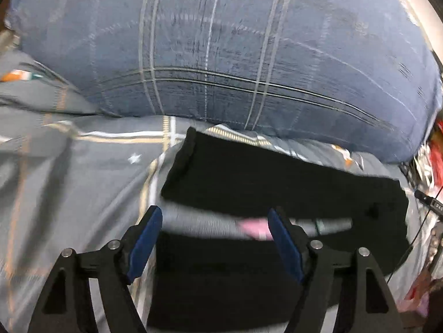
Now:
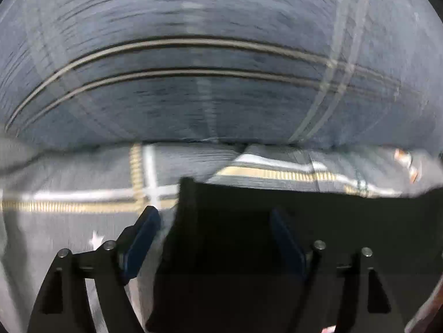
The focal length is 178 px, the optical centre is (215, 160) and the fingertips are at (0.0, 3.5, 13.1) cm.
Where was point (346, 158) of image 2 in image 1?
[284, 141]
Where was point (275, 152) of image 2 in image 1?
[236, 128]
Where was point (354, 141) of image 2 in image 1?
[288, 130]
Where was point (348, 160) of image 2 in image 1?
[285, 142]
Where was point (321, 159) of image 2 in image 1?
[264, 136]
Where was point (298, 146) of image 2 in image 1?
[250, 128]
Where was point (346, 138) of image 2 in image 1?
[282, 128]
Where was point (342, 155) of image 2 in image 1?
[282, 139]
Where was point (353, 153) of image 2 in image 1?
[290, 139]
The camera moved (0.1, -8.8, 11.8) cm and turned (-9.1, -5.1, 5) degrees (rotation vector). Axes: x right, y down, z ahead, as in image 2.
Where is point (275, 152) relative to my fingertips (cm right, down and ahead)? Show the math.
Match in image 1: (236, 128)
Lens distortion: small
Corrected for the turn = (236, 128) rotated by (9.1, 5.1, -5) degrees = (249, 94)
Parallax in y = 94 - 152 = -58 px
Pixels from centre = 94 - 160 = -66 px
Depth = (focal length * move down - pixels from centre * move ahead) / parallax = (178 * (-8.8) - (-66) * 11.8) / (-58) = (-1566.4 - (-778.8)) / (-58) = -787.6 / (-58) = 13.6 cm
Right of the camera ≈ 4.8 cm
Down from the camera ≈ -0.7 cm
From the fingertips = (right, down, depth) - fingertips = (4.8, -0.7, 13.6) - (0.0, 3.5, 13.1) = (4.8, -4.2, 0.5) cm
Between the fingers? no
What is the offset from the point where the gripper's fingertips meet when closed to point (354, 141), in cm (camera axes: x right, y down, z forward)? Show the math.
Match in image 1: (288, 130)
Lens distortion: large, but it mostly cancels out here
Corrected for the turn = (288, 130) rotated by (9.1, 5.1, -5) degrees = (307, 90)
Parallax in y = 90 - 141 = -51 px
Pixels from centre = 90 - 160 = -70 px
Depth = (focal length * move down - pixels from centre * move ahead) / parallax = (178 * (-8.8) - (-70) * 11.8) / (-51) = (-1566.4 - (-826)) / (-51) = -740.4 / (-51) = 14.5 cm
Right of the camera ≈ 14.7 cm
Down from the camera ≈ -2.1 cm
From the fingertips = (right, down, depth) - fingertips = (14.7, -2.1, 14.5) - (0.0, 3.5, 13.1) = (14.7, -5.6, 1.4) cm
Between the fingers? no
